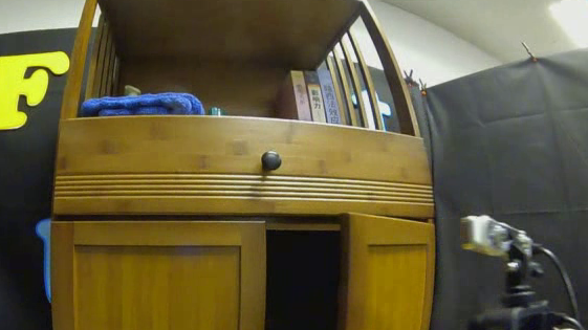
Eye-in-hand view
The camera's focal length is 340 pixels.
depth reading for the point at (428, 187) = 53.2 cm
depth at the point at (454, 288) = 109.6 cm
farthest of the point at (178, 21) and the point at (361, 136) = the point at (178, 21)
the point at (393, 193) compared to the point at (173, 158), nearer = the point at (173, 158)
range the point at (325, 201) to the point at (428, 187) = 19.7 cm
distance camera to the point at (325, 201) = 46.3 cm
